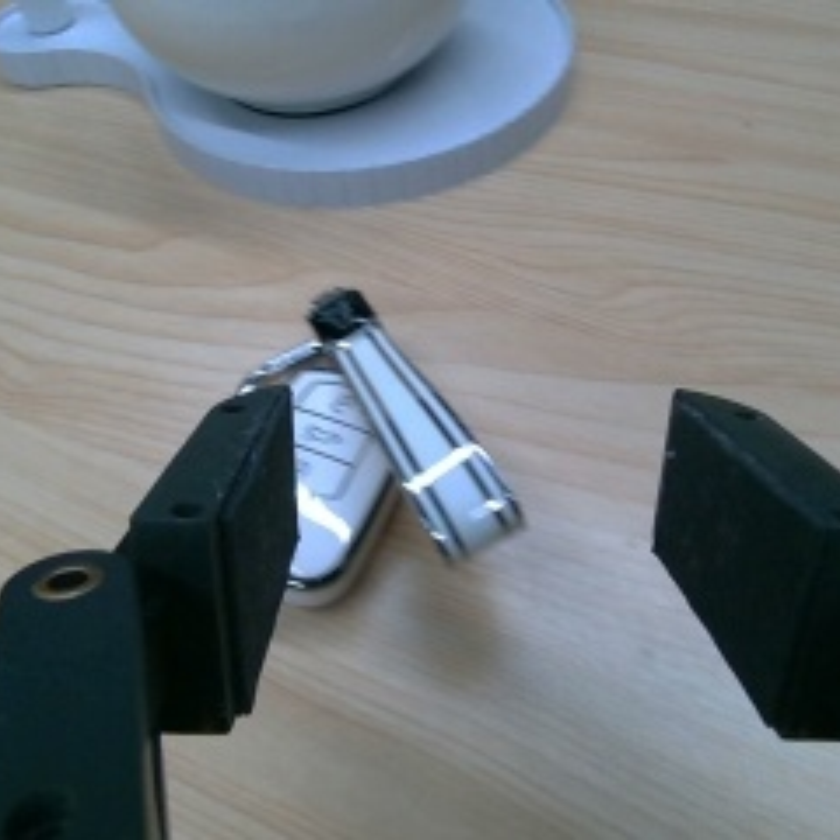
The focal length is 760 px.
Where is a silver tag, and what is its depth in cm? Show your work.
Pixel: (428, 449)
Endpoints: (381, 437), (441, 400)
Span in pixels = √((441 − 381)² + (437 − 400)²) = 70 px
True span ≈ 1.5 cm
Distance from the camera = focal length × true span ÷ span in pixels = 760 × 1.5 ÷ 70 = 16.3 cm
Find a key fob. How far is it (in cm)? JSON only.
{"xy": [341, 481], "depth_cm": 17.7}
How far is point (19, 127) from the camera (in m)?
0.311
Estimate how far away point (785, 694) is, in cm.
7.6
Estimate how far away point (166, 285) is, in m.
0.248
